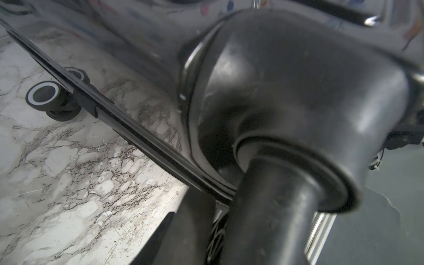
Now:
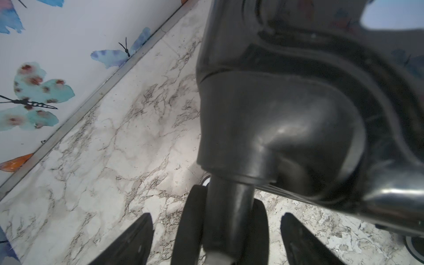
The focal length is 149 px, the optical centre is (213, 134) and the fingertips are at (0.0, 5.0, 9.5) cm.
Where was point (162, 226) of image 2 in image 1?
[69, 176]
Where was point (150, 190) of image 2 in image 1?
[59, 140]
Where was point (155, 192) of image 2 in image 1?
[66, 143]
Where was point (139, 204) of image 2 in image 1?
[42, 155]
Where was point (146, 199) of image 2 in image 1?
[53, 149]
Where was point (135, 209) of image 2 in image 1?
[35, 160]
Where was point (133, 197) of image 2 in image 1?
[35, 147]
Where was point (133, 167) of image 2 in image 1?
[41, 117]
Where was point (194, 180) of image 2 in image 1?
[112, 134]
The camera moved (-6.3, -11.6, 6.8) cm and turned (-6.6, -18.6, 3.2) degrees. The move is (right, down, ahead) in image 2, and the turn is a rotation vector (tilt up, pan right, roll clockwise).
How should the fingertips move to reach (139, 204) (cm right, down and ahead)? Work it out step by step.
In image 1: (42, 155)
Lens distortion: small
Without the rotation = (42, 155) rotated by (6.6, 18.6, -3.2) degrees = (127, 141)
Parallax in y = 141 − 204 = -63 px
Pixels from centre = 141 − 134 = 7 px
Depth = (focal length × move down − pixels from centre × move ahead) / parallax = (149 × (-11.6) − 7 × 6.8) / (-63) = (-1728.4 − 47.6) / (-63) = -1776 / (-63) = 28.2 cm
Right of the camera ≈ -14.1 cm
Down from the camera ≈ 12.6 cm
Offset = (right, down, depth) − fingertips = (-14.1, 12.6, 28.2) − (0.0, 5.0, 9.5) = (-14.1, 7.6, 18.7) cm
If I closed now, would that point be between the fingertips? no
